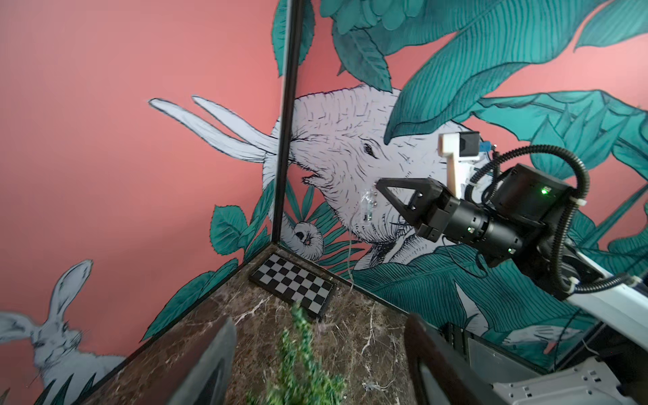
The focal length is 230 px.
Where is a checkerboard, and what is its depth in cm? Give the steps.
Pixel: (289, 281)
Edge pixels: (259, 266), (327, 303)
Span in the image = sqrt((327 - 259)^2 + (303 - 266)^2) = 77 px
Real span ≈ 27.0 cm
Depth = focal length * real span / span in the image = 230 * 27.0 / 77 = 80.6 cm
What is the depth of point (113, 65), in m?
0.387
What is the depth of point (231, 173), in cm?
70.3
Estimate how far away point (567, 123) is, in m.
0.494
